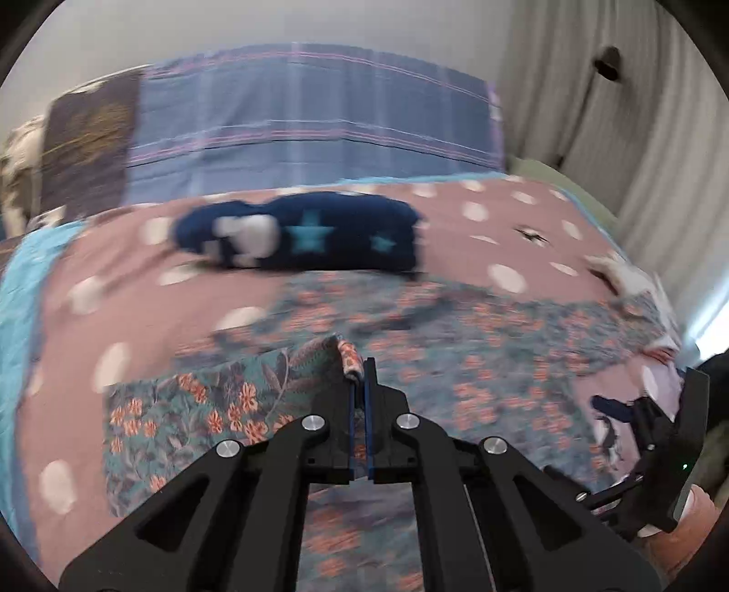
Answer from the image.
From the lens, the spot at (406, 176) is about 90.7 centimetres away.
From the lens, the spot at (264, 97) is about 68.9 centimetres away.
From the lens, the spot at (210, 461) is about 5.7 centimetres away.
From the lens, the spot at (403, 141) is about 89.1 centimetres away.
